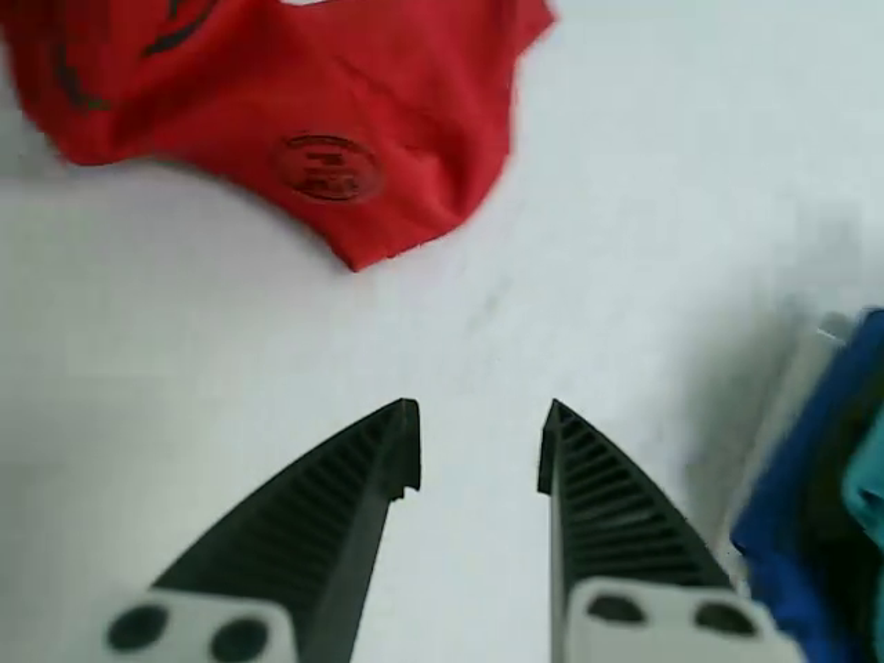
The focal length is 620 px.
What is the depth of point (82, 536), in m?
0.187
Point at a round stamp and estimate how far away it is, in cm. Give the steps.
Location: (321, 163)
Opposite edges: (275, 169), (381, 169)
Size in the image = 381 - 275 = 106 px
Physical size ~ 3.5 cm
Distance from the camera = focal length * physical size / size in the image = 620 * 3.5 / 106 = 20.5 cm
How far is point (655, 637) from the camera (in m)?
0.072
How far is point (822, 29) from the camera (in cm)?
28.7
